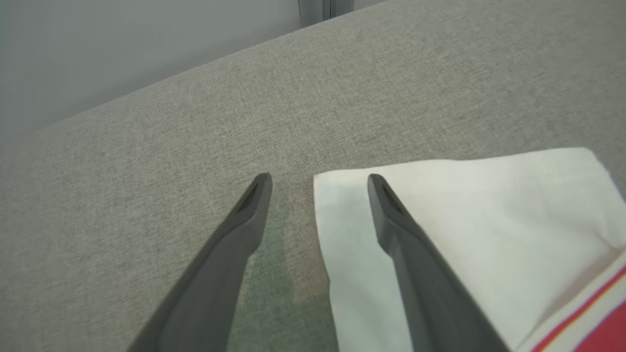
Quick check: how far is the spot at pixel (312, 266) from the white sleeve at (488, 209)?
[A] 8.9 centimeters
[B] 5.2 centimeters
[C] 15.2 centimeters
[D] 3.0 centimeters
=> A
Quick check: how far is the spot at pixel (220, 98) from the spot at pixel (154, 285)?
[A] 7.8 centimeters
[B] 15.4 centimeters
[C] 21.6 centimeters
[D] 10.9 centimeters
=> D
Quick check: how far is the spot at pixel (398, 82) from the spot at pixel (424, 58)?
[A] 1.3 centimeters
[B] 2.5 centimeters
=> B
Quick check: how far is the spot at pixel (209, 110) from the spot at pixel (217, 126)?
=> 1.4 centimeters
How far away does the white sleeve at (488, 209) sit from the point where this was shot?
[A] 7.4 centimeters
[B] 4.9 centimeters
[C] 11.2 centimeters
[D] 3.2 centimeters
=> C
